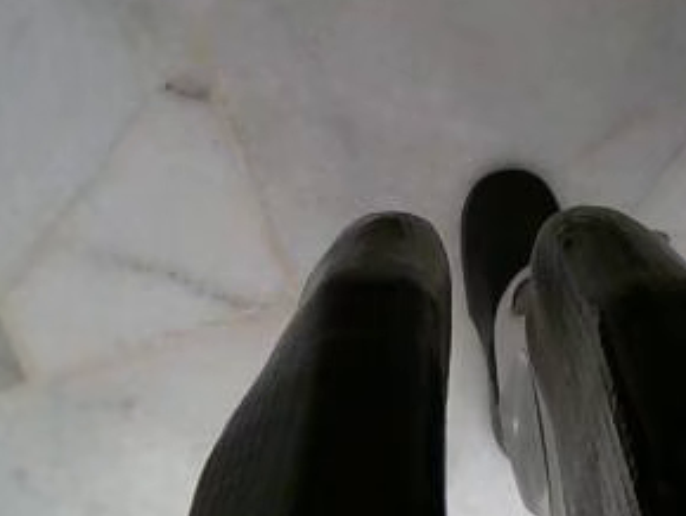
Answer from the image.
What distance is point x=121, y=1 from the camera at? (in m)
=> 0.671 meters
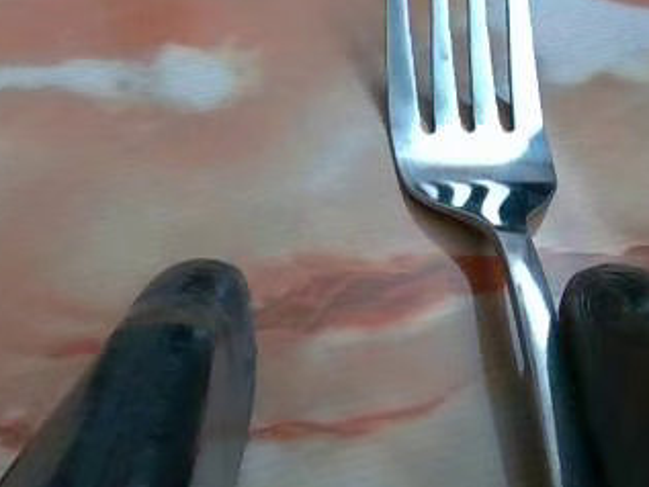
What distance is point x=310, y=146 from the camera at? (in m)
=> 0.129 meters
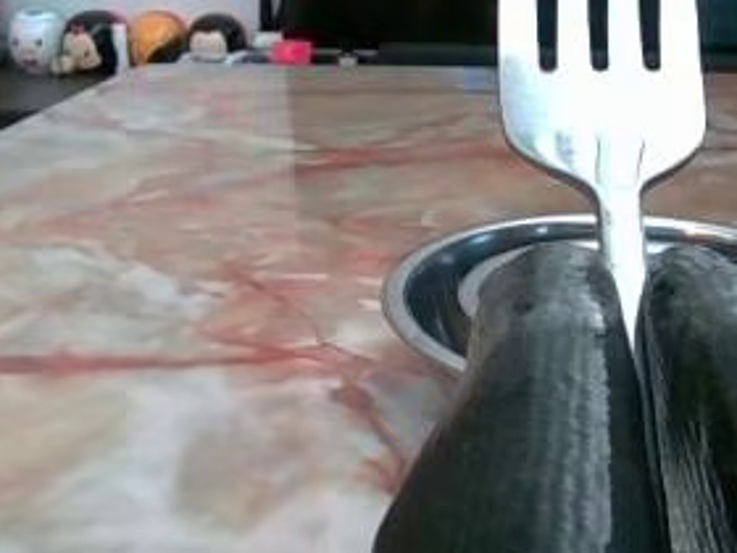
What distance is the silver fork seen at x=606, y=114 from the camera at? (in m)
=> 0.118 meters
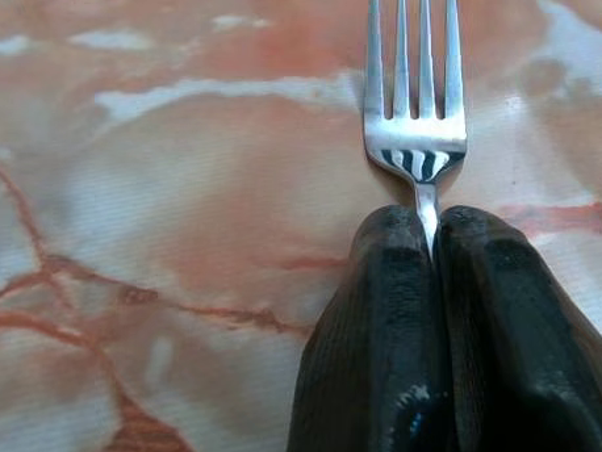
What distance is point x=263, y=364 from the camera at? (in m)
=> 0.095 meters
